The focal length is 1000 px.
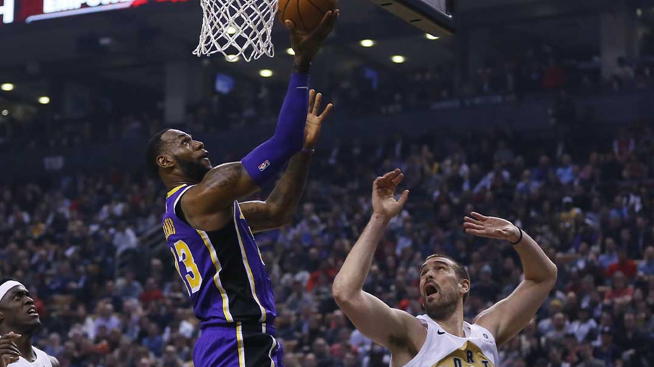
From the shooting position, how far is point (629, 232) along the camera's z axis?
1349 cm

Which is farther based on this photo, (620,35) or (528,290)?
(620,35)

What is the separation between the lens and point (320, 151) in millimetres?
20987

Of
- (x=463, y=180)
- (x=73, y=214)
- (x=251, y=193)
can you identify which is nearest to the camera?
(x=251, y=193)

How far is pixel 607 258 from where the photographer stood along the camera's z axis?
43.5 ft

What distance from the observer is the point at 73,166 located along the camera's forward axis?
2316 cm

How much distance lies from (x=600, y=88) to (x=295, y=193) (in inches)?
592

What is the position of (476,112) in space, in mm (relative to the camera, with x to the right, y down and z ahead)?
(2938, -1400, 19696)

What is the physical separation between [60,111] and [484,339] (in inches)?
912

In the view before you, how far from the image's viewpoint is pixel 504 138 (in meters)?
18.2

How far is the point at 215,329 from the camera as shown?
4.20 meters

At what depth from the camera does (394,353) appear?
4.24 meters

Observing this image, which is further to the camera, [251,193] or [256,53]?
[256,53]

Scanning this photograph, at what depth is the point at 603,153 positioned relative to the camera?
17.1 m

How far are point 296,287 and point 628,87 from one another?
26.0 ft

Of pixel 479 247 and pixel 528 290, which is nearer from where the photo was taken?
pixel 528 290

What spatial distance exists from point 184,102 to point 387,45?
4.92 metres

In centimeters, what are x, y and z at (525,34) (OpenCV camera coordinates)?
(437, -328, 2205)

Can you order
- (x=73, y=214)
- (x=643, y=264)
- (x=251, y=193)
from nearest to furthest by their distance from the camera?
1. (x=251, y=193)
2. (x=643, y=264)
3. (x=73, y=214)

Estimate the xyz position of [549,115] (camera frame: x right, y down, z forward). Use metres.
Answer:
(4.19, -1.28, 18.83)

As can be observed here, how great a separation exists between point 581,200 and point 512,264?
8.45 feet

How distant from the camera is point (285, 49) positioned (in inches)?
881

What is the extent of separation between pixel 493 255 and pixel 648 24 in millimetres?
9385
